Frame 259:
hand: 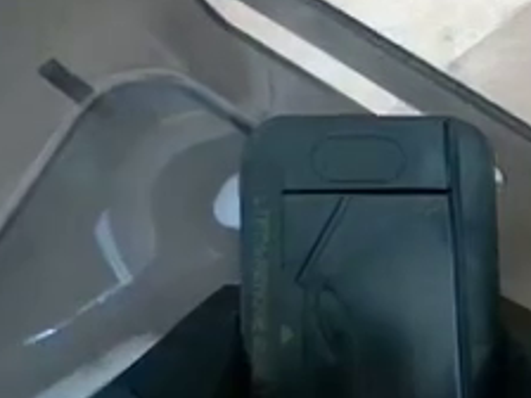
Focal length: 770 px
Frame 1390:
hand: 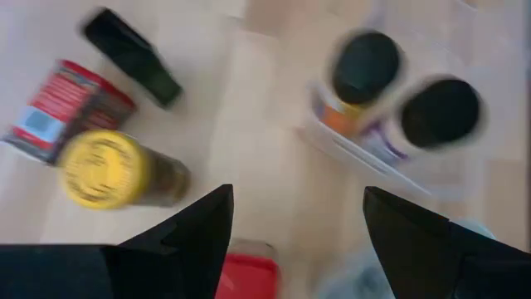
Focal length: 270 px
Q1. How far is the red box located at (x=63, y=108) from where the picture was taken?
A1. It's about 8.2 inches away.

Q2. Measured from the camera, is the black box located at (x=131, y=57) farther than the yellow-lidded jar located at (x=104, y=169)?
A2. Yes.

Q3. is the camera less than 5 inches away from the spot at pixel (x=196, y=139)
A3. No.

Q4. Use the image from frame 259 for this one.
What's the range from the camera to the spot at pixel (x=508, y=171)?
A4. The depth is 6.9 inches.

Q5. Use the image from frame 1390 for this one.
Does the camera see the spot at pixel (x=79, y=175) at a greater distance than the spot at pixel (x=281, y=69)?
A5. No.

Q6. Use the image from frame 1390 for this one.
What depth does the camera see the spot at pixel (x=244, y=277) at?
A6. Close to 6.8 inches.

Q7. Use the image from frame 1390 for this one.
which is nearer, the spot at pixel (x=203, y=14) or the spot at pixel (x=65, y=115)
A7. The spot at pixel (x=65, y=115), by the look of it.

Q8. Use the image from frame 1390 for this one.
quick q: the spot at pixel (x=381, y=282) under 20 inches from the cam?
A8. Yes.

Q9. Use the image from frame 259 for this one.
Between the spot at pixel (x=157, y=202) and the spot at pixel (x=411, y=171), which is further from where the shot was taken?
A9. The spot at pixel (x=157, y=202) is further away.

